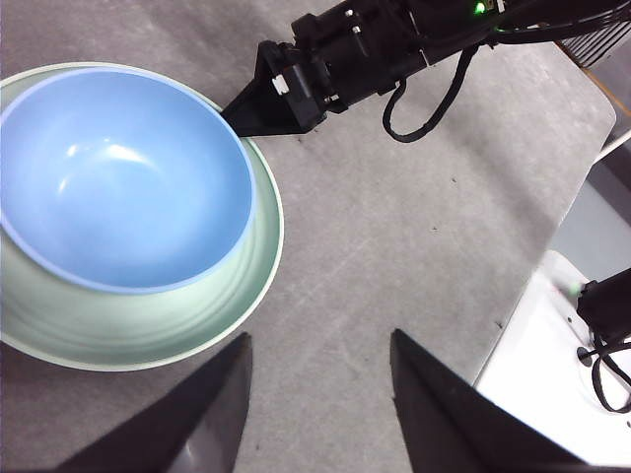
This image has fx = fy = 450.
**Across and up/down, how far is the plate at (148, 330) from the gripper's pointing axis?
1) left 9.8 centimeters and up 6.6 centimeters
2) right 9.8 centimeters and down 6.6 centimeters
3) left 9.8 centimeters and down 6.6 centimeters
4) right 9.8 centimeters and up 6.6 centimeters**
3

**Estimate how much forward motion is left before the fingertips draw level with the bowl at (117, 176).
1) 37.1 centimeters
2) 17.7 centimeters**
2

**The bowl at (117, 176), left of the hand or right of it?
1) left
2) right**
1

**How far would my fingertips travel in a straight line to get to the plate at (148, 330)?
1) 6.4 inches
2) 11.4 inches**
1

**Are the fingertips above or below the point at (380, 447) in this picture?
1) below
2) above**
2

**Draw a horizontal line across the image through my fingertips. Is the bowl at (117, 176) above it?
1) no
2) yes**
2

